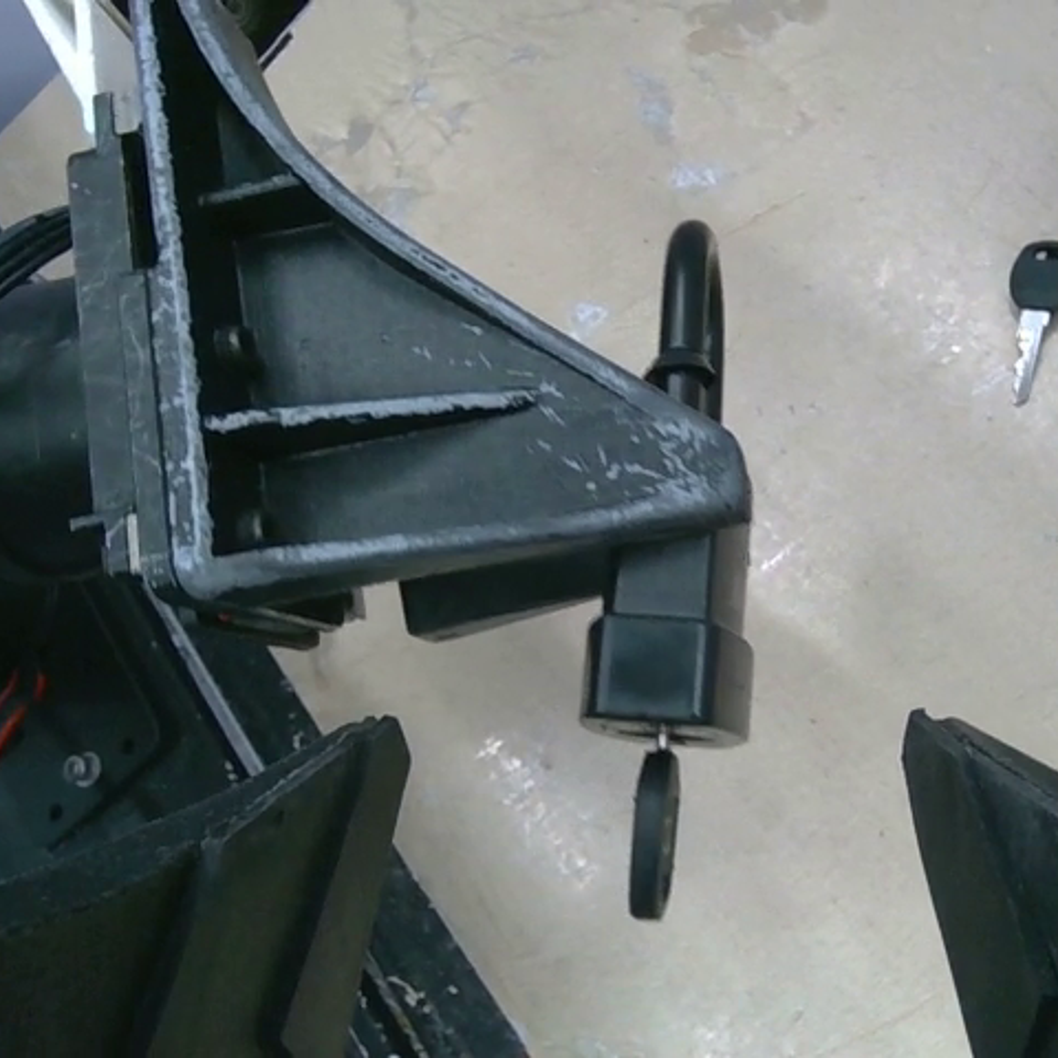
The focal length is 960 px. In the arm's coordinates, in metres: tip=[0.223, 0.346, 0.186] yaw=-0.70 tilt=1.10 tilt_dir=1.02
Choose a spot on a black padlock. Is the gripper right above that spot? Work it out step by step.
Black padlock: at (668, 649)
Spot straight below the gripper: (655, 712)
Offset right in the picture ≈ 0.002 m
Offset up in the picture ≈ 0.010 m
Picture right, in the arm's axes = (cos(yaw), sin(yaw)) = (cos(-0.70), sin(-0.70)) = (0.765, -0.644)
Picture up, in the arm's axes = (-sin(yaw), cos(yaw)) = (0.644, 0.765)
Move = offset right · picture right + offset up · picture up = 0.002 · (0.765, -0.644) + 0.010 · (0.644, 0.765) = (0.008, 0.006) m
Target = tip + move = (0.223, 0.346) + (0.008, 0.006) = (0.231, 0.352) m
Distance to move = √(0.008² + 0.006²) = 0.010 m
Lined up (within 0.02 m)? 0.010 < 0.02, so yes
